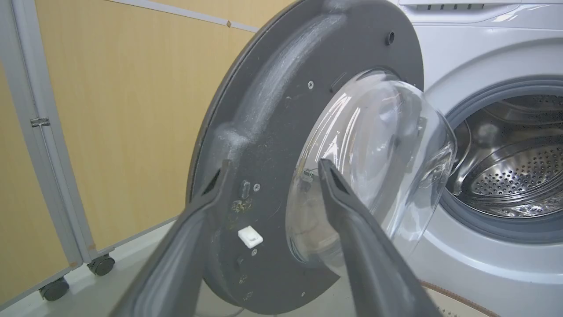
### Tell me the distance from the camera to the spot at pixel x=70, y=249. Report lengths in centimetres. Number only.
54.7

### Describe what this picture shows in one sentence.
Two dark gripper fingers are in front of a white front-loading washing machine whose round door, with a clear bulging window, stands open beside wood-coloured panels on wheels.

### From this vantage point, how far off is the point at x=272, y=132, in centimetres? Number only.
19.0

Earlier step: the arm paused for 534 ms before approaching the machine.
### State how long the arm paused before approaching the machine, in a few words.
534 ms

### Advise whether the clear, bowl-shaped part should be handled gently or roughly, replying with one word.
Gently

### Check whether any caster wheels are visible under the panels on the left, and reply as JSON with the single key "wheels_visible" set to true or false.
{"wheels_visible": true}

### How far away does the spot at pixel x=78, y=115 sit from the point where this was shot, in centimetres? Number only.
48.8

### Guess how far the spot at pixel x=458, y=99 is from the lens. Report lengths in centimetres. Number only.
43.8

